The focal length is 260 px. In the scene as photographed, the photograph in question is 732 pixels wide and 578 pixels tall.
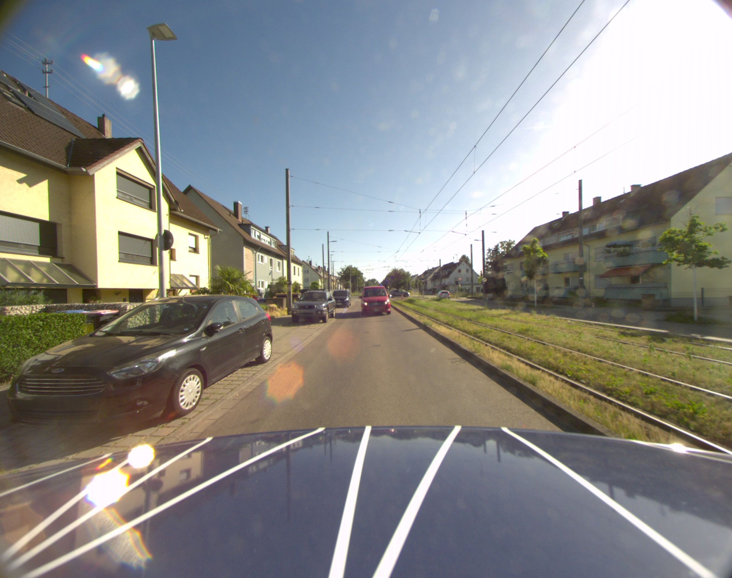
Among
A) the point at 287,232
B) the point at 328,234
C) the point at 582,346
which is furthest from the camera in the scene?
the point at 328,234

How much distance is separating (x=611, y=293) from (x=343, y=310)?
2417 centimetres

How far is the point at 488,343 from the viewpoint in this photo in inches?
311

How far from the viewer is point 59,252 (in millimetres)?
10352

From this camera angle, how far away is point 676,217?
19.9 meters

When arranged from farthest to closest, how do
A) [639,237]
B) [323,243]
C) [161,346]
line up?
1. [323,243]
2. [639,237]
3. [161,346]

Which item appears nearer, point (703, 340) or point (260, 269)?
point (703, 340)

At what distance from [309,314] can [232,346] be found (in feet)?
27.4

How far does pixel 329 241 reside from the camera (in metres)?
37.3

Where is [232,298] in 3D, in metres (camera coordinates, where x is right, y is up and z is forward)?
(-7.15, -0.52, 14.24)

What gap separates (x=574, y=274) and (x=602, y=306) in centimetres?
774

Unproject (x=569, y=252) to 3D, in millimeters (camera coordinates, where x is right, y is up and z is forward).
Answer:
(23392, 4189, 30226)

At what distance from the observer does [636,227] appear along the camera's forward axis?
74.1 feet

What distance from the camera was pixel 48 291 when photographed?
32.6ft

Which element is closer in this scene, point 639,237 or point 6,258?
point 6,258

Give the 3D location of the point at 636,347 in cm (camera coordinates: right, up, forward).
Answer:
(744, -161, 716)

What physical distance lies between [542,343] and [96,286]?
16.4 meters

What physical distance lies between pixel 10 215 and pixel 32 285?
8.06ft

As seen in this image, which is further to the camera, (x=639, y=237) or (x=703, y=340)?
(x=639, y=237)

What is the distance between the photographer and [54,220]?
400 inches

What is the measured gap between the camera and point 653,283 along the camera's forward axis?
70.4 ft

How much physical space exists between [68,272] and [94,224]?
6.79ft

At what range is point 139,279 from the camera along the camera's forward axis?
12573 millimetres
